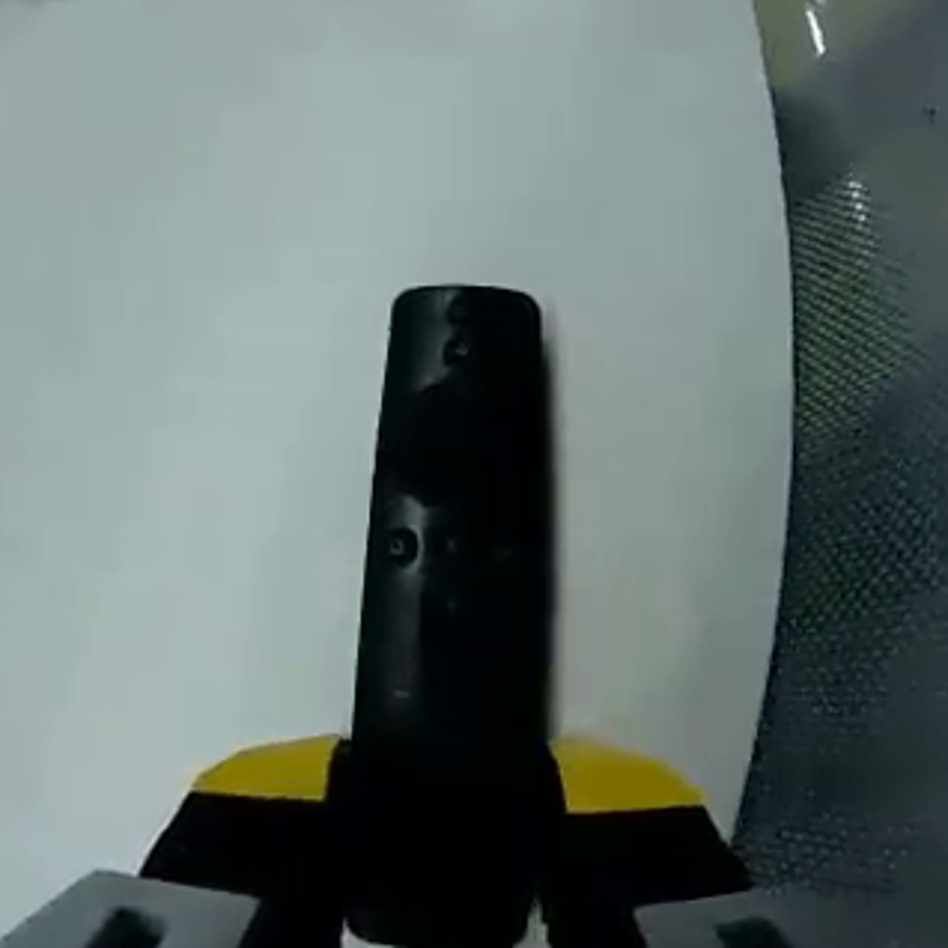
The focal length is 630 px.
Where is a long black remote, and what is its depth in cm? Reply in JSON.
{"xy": [448, 779], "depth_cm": 10.1}
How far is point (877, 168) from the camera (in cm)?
16.5
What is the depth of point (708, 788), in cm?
11.9
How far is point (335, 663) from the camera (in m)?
0.14
